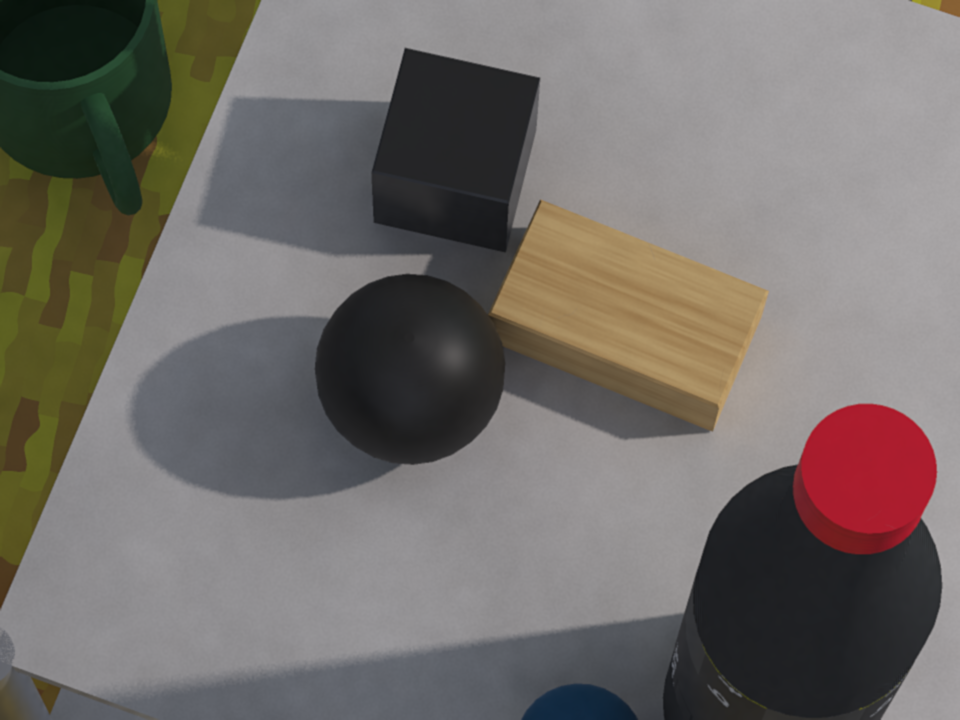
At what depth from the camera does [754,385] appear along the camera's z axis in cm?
96.6

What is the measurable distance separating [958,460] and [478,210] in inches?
6.29

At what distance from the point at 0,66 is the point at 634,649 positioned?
0.47 meters

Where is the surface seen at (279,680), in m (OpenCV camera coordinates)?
(-0.058, 0.092, 0.934)

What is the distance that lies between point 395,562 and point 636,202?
13.4 centimetres

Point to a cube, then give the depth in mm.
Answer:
(455, 149), 945 mm

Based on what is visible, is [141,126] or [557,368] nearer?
[557,368]

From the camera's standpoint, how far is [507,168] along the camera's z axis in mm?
943

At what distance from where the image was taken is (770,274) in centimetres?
97.7

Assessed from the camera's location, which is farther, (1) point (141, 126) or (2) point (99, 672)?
(1) point (141, 126)

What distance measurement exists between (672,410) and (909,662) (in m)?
0.18

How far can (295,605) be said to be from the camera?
3.090ft

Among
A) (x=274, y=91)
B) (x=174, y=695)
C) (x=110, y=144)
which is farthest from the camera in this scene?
(x=110, y=144)

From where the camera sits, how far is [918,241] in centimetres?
98.1

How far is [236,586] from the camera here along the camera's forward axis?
3.095ft

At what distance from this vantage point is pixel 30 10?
1.29 m

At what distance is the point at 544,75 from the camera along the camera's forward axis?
997 millimetres

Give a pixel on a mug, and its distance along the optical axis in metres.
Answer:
(91, 104), 1.204 metres

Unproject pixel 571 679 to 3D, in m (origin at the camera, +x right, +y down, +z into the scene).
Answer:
(0.026, 0.092, 0.936)
